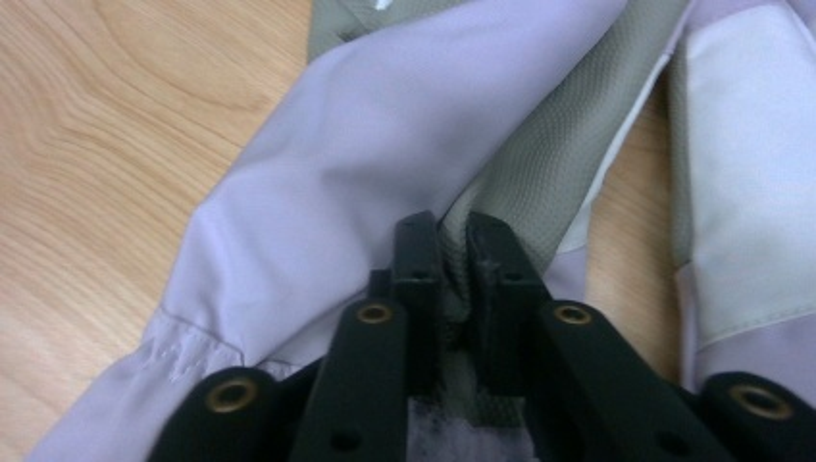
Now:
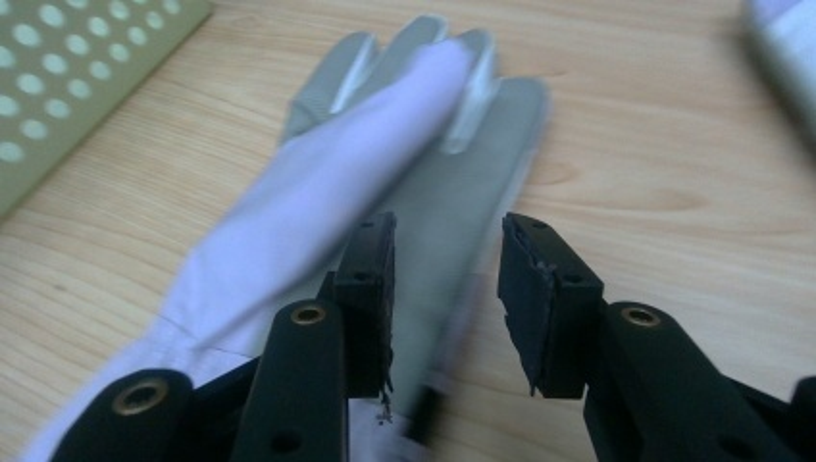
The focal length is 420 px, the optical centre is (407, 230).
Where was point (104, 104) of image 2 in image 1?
out of view
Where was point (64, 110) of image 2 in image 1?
out of view
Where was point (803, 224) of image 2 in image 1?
hidden
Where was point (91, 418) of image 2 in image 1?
on the gripper
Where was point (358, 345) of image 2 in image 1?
on the gripper
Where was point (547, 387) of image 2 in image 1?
on the gripper
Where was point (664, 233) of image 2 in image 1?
hidden
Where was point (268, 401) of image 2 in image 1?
on the gripper
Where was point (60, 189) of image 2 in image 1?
out of view
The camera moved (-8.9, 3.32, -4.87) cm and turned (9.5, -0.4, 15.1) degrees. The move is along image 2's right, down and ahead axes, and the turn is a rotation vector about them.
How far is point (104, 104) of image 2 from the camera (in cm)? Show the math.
Match in image 1: out of view, so can't triangulate
Depth ≈ 22.9 cm
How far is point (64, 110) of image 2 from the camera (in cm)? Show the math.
Match in image 1: out of view, so can't triangulate
Depth ≈ 21.1 cm
